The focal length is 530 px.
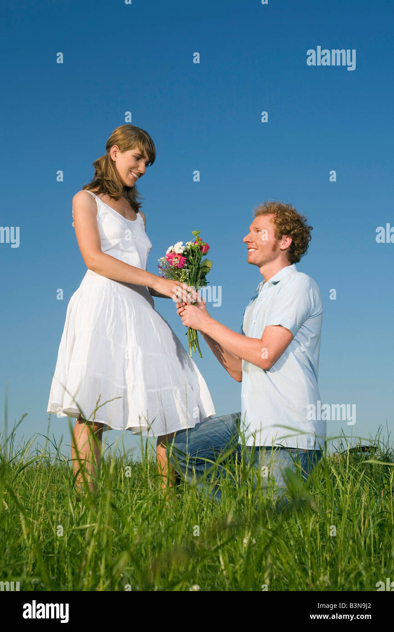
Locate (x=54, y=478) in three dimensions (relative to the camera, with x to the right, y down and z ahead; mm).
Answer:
(-868, 991, 3211)

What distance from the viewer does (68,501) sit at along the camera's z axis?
235 centimetres

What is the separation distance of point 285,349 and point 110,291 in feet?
4.06

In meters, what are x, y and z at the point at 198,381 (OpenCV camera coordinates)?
(0.01, 0.47, 3.76)

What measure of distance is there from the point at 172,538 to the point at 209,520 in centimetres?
39

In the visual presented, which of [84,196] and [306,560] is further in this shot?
[84,196]

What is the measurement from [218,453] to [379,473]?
161cm

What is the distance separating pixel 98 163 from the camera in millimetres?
3867

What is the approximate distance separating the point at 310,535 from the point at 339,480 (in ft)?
2.03

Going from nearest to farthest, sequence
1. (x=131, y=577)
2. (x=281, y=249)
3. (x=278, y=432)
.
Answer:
(x=131, y=577), (x=278, y=432), (x=281, y=249)

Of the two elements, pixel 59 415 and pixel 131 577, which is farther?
pixel 59 415

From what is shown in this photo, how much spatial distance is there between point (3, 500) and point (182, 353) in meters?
1.88

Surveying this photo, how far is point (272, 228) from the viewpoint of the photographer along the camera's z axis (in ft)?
11.5

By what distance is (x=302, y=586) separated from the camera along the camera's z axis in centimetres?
165

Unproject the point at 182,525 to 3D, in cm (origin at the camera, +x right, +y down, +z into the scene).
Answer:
(-6, 78, 196)

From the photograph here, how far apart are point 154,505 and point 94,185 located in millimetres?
2497

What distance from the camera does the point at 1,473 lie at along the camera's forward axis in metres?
2.00

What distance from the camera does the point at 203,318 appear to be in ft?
11.6

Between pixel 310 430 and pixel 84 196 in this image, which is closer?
pixel 310 430

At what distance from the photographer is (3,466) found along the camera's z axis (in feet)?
6.07

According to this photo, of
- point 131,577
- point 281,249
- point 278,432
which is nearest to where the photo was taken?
point 131,577

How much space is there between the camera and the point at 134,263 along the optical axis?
12.3ft

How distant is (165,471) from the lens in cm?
326
